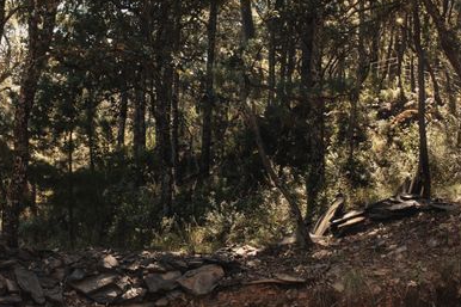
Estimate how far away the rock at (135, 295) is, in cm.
762.9
